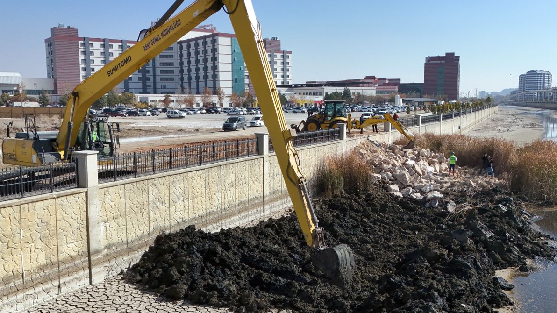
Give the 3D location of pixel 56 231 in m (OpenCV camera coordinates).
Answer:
(-4.42, 1.51, 9.79)

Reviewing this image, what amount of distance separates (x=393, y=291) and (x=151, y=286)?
5.04m

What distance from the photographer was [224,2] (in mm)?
10316

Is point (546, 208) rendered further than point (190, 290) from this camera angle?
Yes

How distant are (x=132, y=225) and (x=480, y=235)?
376 inches

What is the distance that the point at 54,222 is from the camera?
385 inches

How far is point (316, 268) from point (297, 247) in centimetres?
156

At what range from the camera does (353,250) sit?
12.7 m

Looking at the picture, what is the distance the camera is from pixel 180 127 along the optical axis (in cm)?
4617

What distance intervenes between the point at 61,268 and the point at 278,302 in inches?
174

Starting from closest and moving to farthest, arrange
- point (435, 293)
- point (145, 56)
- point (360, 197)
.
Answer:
1. point (435, 293)
2. point (145, 56)
3. point (360, 197)

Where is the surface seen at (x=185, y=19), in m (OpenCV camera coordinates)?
(-2.14, -3.16, 11.30)

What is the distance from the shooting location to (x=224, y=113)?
254 ft

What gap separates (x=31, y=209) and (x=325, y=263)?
5.67 meters

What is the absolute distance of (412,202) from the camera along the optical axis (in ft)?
60.1

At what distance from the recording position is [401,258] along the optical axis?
40.1ft

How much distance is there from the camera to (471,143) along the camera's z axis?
2785 centimetres

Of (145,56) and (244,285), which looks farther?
(145,56)

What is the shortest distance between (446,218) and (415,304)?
8.27m

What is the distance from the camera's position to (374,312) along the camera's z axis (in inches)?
341

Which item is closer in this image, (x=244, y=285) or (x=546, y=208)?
(x=244, y=285)

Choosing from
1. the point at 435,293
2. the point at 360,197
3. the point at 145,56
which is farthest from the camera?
the point at 360,197

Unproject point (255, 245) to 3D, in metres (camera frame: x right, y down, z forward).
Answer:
(-0.57, 2.20, 11.93)
